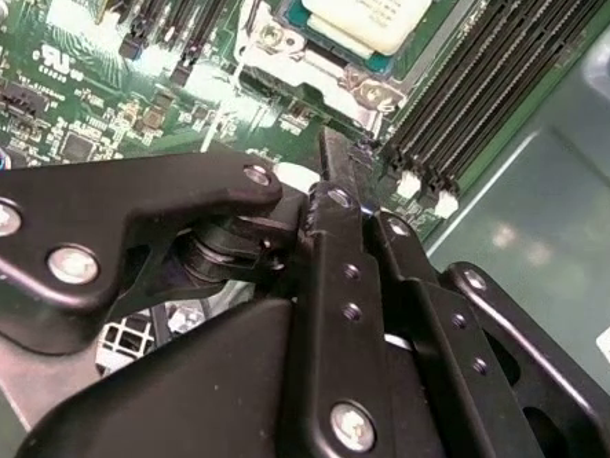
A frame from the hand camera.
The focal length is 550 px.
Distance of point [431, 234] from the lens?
26.7 cm.
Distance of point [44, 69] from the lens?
21.3 cm.
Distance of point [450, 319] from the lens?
9.5 cm.
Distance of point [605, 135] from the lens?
19.5 cm.
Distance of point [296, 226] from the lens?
11.8 cm.
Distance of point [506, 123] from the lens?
23.3 cm.
